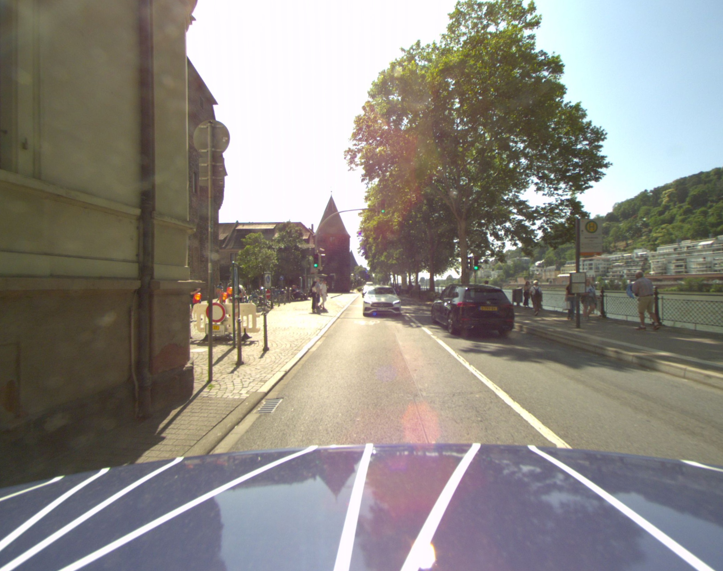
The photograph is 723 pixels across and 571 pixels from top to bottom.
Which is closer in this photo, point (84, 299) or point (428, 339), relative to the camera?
point (84, 299)

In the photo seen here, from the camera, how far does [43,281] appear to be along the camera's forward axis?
2.82 m

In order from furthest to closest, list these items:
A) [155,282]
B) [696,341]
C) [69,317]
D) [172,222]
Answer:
1. [696,341]
2. [172,222]
3. [155,282]
4. [69,317]

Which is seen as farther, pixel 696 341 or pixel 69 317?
pixel 696 341

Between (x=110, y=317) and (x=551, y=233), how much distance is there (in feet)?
73.4

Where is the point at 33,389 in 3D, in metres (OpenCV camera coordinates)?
(-2.73, 0.87, 2.72)

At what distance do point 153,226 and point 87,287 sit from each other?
3.29 ft

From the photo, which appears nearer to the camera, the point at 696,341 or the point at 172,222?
the point at 172,222

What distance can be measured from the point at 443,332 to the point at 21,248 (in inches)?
400

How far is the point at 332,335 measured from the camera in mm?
10328

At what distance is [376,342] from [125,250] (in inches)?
249

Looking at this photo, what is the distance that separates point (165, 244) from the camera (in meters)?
4.06

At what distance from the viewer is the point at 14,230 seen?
8.54 ft

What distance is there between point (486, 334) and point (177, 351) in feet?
22.6

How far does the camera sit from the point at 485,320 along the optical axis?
814 cm

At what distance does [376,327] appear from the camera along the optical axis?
1219 cm

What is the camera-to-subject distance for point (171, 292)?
4090mm

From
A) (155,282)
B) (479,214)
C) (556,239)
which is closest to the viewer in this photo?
(155,282)

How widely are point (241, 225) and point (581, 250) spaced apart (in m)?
74.1

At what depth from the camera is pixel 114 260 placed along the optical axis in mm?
3488

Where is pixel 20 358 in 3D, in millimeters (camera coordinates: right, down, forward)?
(-2739, 594, 2636)

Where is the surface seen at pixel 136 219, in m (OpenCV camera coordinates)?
(-2.47, -0.72, 3.57)

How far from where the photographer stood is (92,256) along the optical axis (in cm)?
325
